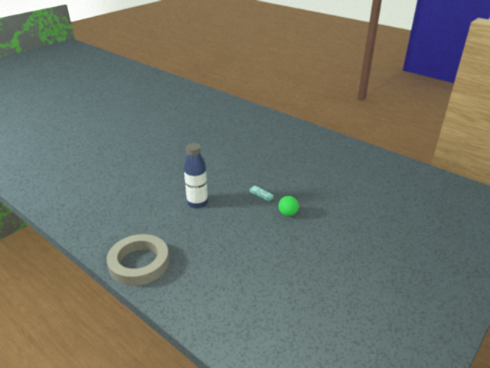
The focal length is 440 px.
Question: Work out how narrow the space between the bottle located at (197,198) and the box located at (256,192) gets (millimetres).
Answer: 102 millimeters.

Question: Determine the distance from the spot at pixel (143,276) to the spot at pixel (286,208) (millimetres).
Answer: 330 millimeters.

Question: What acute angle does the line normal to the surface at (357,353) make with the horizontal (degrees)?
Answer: 90 deg.

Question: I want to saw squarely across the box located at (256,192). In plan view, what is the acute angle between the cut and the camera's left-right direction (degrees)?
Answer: 48 deg.

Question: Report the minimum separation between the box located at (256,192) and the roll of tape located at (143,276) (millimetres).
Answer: 260 millimeters.

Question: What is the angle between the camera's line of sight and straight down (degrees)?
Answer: 55 deg.

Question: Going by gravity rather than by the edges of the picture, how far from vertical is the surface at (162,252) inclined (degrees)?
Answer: 89 deg.

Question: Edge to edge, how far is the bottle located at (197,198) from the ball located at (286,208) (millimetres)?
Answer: 163 millimeters.

